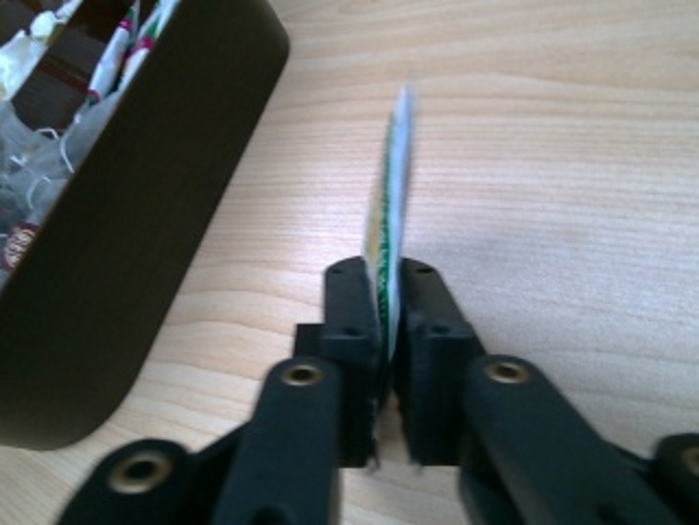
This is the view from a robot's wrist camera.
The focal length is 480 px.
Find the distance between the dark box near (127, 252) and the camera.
7.1 in
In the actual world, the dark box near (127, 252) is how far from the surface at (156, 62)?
2.9 in
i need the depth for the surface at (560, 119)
6.6 in
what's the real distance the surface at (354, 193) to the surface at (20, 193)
5.4 in
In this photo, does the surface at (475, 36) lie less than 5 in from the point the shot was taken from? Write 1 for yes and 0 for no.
0
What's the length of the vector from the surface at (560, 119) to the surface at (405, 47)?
3.4 in
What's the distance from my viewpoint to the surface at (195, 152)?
8.0 in
